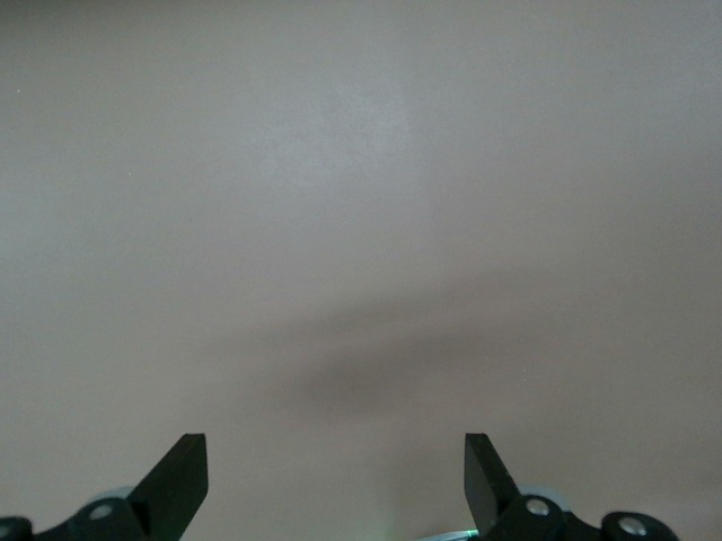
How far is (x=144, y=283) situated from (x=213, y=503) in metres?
0.349

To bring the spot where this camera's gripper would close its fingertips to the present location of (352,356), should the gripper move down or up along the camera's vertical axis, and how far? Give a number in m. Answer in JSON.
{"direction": "down", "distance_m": 0.055}

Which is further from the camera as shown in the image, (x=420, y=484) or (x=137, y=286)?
(x=420, y=484)

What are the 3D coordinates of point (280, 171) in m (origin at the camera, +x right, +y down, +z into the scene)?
(-0.113, -0.139, 0.587)

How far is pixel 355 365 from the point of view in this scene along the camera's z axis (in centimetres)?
63.1

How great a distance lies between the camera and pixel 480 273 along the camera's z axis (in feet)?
2.012

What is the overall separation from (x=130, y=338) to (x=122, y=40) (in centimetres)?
39.9

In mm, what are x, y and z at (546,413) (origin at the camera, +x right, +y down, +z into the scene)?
(271, 205, 646)

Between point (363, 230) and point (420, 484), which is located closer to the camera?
point (363, 230)

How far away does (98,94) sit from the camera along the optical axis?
56.7cm

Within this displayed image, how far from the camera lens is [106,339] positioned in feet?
2.033

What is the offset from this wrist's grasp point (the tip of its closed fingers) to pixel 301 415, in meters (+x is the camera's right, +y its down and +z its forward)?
(-0.082, 0.144, 0.477)

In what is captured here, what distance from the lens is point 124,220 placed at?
1.948ft

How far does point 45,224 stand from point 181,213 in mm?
187

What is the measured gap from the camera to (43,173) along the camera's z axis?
58.2 centimetres

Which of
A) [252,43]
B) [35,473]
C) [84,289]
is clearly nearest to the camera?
[252,43]

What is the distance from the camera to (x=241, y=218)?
596mm

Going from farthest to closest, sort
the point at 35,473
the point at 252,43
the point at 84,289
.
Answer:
the point at 35,473
the point at 84,289
the point at 252,43

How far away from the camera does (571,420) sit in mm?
649

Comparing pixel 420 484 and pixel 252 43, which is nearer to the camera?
pixel 252 43

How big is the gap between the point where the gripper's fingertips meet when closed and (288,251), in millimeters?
460

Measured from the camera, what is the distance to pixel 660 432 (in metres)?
0.654

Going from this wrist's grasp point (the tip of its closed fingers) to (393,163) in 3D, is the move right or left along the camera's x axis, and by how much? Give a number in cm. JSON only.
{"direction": "right", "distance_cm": 4.9}

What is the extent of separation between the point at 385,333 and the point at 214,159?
33.3 cm

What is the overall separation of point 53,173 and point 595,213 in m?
0.739

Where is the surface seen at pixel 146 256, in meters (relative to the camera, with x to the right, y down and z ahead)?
(-0.302, -0.026, 0.602)

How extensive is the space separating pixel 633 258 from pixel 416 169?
0.332 metres
